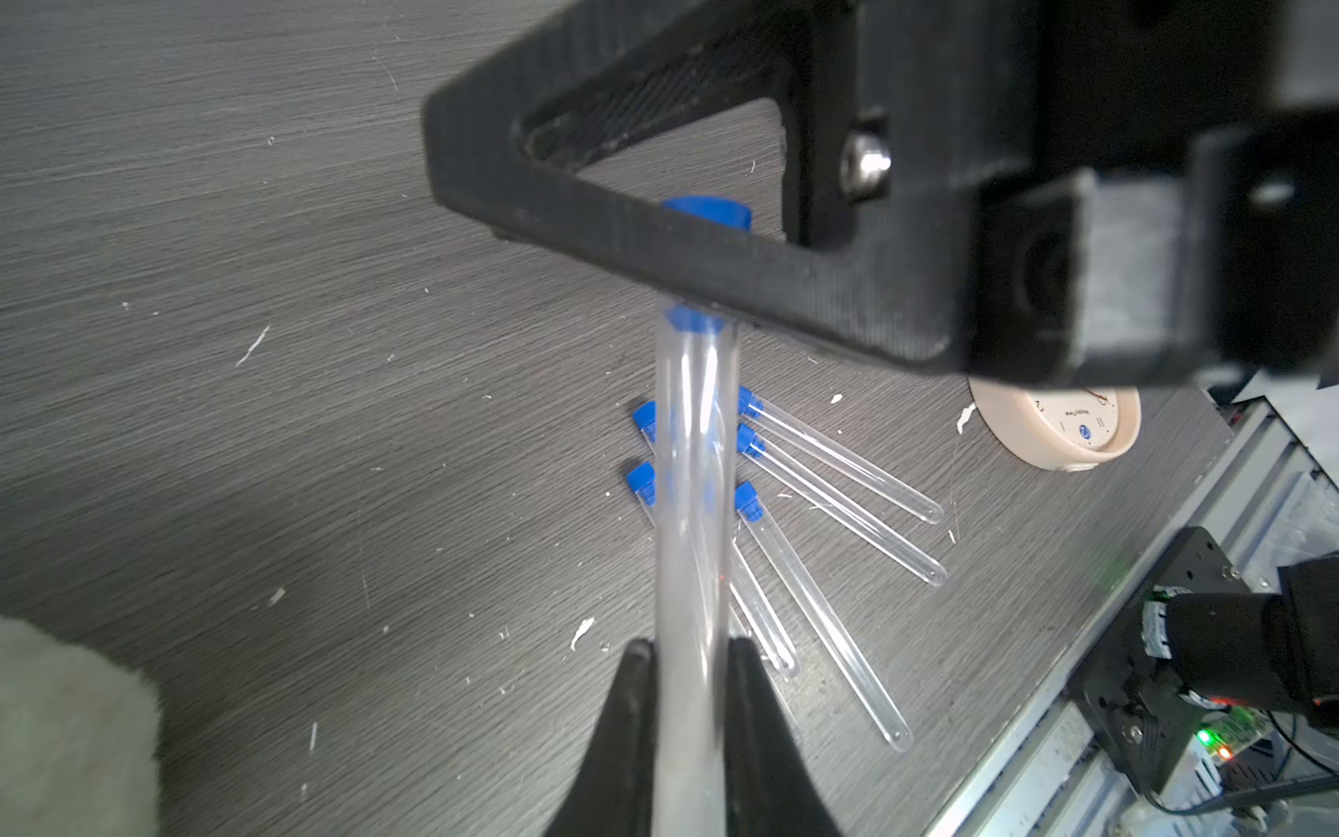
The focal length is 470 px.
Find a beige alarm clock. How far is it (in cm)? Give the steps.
Pixel: (1062, 428)
Edge pixels: (984, 421), (1137, 432)
Size in the image = √((1137 - 984)² + (432 - 421)²) = 153 px
Physical size ≈ 10.9 cm
Distance = focal length × physical size / size in the image = 470 × 10.9 / 153 = 33.5 cm
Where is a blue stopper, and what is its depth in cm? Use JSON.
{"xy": [750, 503], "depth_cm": 26.8}
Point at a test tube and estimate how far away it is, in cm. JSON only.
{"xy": [778, 550], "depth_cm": 27.1}
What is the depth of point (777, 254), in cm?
5.9
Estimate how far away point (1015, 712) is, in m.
0.283
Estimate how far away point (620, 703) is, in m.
0.074
